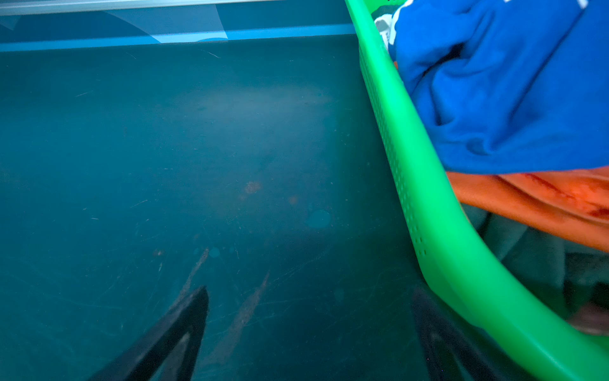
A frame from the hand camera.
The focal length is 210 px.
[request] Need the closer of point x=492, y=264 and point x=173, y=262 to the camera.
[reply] point x=492, y=264
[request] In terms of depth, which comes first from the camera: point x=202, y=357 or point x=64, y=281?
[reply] point x=202, y=357
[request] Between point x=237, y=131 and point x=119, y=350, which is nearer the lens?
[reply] point x=119, y=350
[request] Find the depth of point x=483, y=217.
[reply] roughly 5.1 inches
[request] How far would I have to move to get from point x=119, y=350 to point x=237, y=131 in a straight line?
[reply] roughly 7.4 inches
